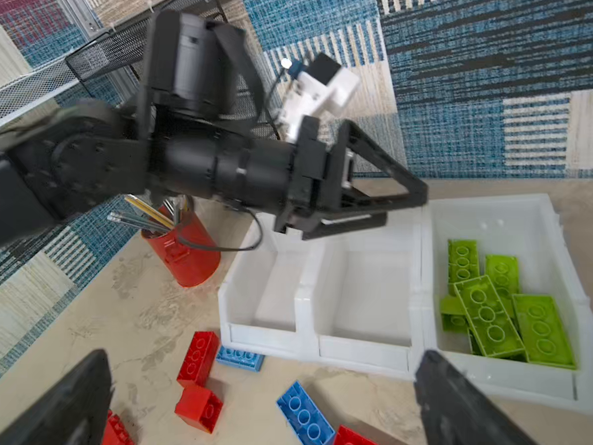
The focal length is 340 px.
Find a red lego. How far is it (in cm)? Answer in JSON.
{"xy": [198, 405], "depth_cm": 38.0}
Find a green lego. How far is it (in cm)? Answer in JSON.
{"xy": [539, 321], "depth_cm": 30.0}
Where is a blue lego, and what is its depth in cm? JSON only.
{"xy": [307, 422], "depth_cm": 33.1}
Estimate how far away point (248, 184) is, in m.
0.244
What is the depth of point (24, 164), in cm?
19.8
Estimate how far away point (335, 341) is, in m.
0.358
